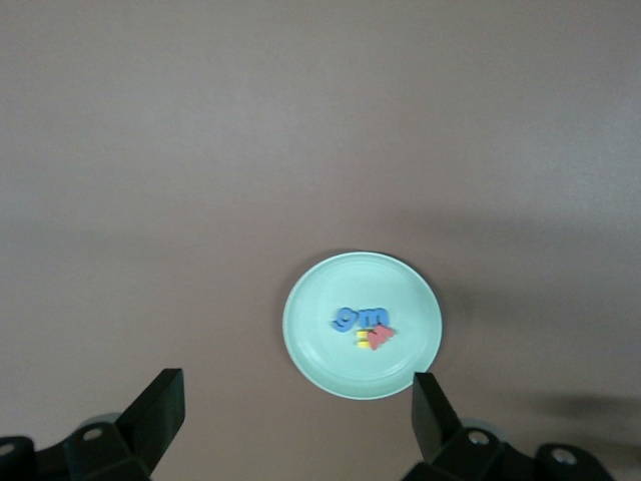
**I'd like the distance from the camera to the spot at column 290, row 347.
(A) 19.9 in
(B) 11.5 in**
A

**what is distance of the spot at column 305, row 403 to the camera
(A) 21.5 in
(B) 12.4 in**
A

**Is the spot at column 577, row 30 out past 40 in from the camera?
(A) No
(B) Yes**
A

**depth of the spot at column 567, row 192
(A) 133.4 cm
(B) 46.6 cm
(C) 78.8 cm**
B

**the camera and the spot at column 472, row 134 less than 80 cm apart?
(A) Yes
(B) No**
A

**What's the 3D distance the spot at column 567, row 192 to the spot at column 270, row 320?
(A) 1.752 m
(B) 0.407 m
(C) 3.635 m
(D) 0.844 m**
B

